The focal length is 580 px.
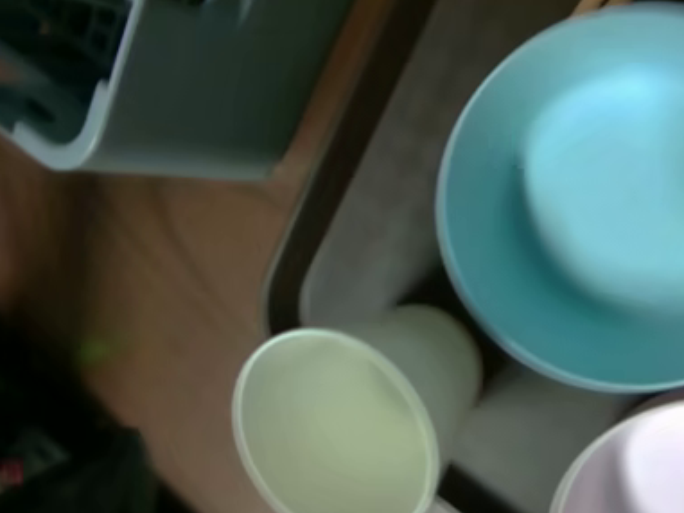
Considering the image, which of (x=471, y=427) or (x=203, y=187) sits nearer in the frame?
(x=471, y=427)

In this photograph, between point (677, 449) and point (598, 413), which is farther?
point (598, 413)

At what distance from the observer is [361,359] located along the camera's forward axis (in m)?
0.208

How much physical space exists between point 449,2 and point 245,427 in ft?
0.608

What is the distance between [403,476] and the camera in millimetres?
198

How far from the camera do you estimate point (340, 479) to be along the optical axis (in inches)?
8.27

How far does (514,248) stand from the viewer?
22.3 centimetres

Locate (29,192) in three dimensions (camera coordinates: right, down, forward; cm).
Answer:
(-19.3, -4.0, 39.3)

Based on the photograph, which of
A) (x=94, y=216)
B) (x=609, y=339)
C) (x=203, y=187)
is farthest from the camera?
(x=94, y=216)

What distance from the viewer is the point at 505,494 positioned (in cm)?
25.6

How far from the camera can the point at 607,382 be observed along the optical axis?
18.1cm

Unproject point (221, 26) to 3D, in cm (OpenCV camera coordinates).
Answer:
(-4.3, -8.4, 22.2)

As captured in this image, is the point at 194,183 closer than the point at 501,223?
No

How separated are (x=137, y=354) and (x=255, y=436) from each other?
174 mm

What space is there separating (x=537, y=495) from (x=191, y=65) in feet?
0.745

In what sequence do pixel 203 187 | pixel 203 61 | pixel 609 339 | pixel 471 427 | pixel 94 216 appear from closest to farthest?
pixel 609 339
pixel 203 61
pixel 471 427
pixel 203 187
pixel 94 216

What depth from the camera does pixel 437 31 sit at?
0.241m

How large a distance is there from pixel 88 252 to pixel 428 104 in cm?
23.4

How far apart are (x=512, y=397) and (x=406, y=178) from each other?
0.107m

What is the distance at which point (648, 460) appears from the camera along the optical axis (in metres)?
0.209

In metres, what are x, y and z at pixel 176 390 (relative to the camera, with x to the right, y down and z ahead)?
(-0.094, 0.078, 0.352)

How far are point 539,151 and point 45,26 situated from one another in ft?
0.895

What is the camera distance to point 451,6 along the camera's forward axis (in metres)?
0.237
